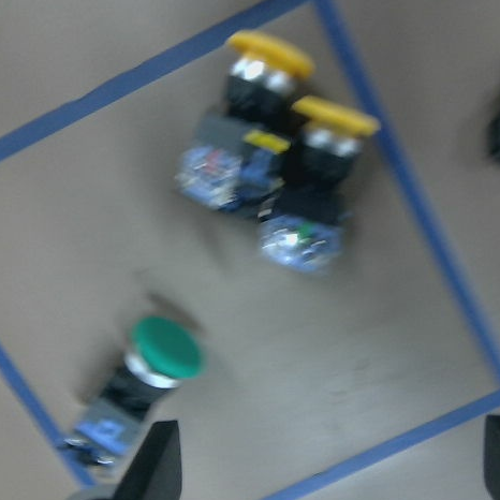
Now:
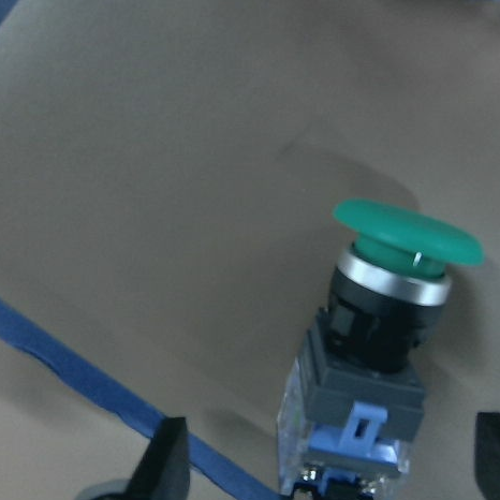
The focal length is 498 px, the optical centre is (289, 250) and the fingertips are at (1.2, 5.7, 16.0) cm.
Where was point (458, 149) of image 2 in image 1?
[235, 309]
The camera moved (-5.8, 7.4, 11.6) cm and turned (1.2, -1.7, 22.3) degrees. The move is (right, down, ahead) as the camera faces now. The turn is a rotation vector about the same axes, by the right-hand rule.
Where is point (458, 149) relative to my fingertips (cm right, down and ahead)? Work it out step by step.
Match in image 1: (235, 309)
Lens distortion: small
With the camera's turn undone = (235, 309) rotated by (-1.2, 1.7, -22.3) degrees = (278, 332)
Shift in y = 332 - 149 = 183 px
Pixels from centre = 332 - 250 = 82 px
Depth = (focal length * move down - pixels from centre * move ahead) / shift = (498 * 7.4 - 82 * 11.6) / 183 = (3685.2 - 951.2) / 183 = 2734 / 183 = 14.9 cm
Right of the camera = (x - centre x) * depth / focal length = (458 - 289) * 14.9 / 498 = 5.1 cm
Down from the camera = (y - centre y) * depth / focal length = (149 - 250) * 14.9 / 498 = -3.0 cm
Offset = (right, down, depth) - fingertips = (5.1, -3.0, 14.9) - (1.2, 5.7, 16.0) = (3.9, -8.7, -1.1) cm
Between the fingers? no
